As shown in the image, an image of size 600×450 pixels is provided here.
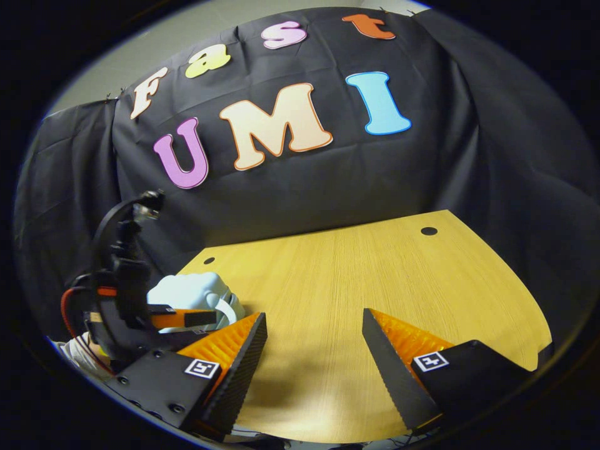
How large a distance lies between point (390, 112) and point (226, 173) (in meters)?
0.68

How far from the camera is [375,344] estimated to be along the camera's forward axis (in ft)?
0.35

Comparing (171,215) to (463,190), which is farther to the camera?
(171,215)

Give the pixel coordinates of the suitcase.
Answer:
[185, 290]

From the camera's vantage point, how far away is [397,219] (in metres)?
0.73

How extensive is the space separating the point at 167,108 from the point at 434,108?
1.15 metres

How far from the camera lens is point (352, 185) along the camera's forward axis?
2.315ft

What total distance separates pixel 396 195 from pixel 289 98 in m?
0.59

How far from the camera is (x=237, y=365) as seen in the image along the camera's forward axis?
0.247 feet

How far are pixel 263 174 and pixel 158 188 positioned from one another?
1.792 ft

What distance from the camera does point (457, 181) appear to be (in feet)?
2.13

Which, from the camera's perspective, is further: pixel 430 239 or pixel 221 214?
pixel 221 214

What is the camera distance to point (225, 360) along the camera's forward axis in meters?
0.08

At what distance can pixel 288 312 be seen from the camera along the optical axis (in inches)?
16.92

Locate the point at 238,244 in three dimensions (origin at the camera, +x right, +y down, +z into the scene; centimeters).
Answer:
(-28.0, 9.7, 87.1)

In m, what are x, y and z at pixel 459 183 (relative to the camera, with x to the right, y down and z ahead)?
(0.691, -0.215, 0.651)

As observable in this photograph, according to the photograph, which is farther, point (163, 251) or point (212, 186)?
point (163, 251)

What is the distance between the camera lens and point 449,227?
0.57 m
